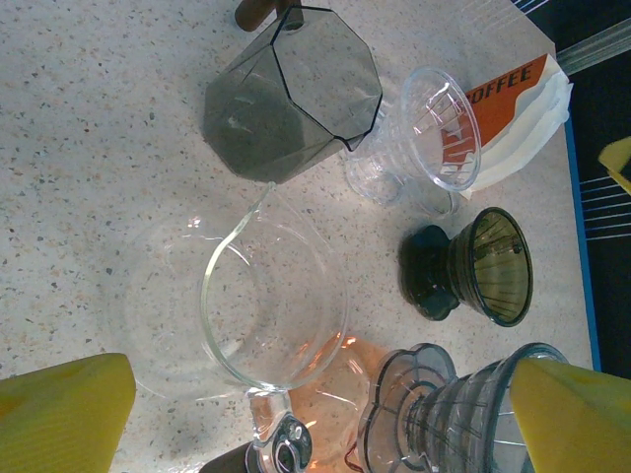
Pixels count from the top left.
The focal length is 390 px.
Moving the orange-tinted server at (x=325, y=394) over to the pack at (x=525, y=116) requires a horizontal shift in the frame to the right.
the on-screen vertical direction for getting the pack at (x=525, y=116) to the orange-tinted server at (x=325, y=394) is down
